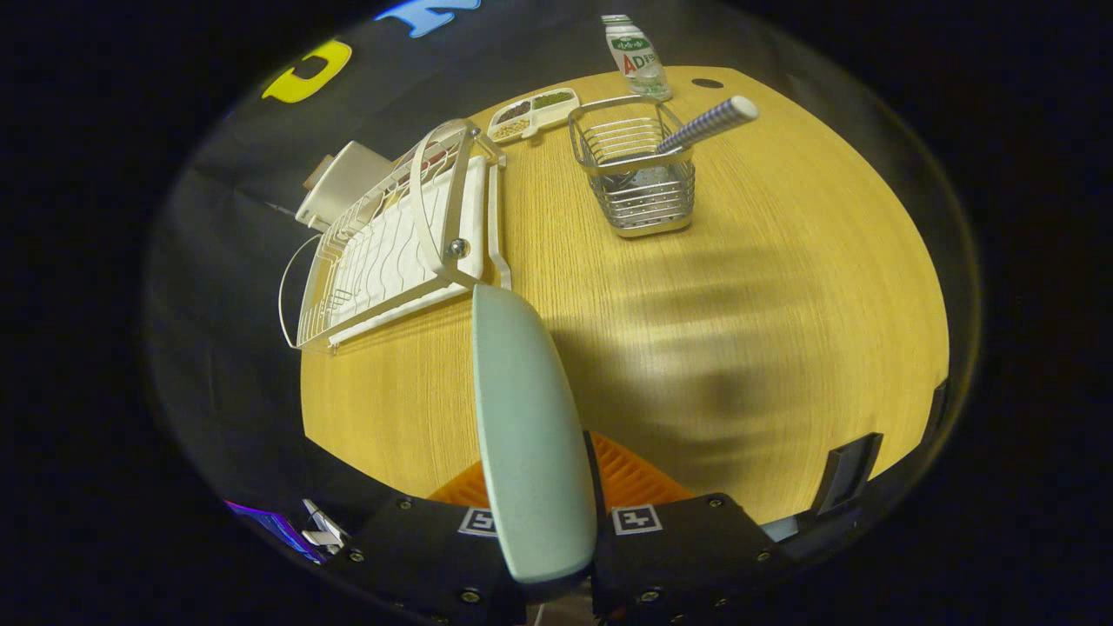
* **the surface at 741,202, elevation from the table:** 0.00 m
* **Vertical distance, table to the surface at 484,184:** 0.03 m
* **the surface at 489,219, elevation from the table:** 0.02 m
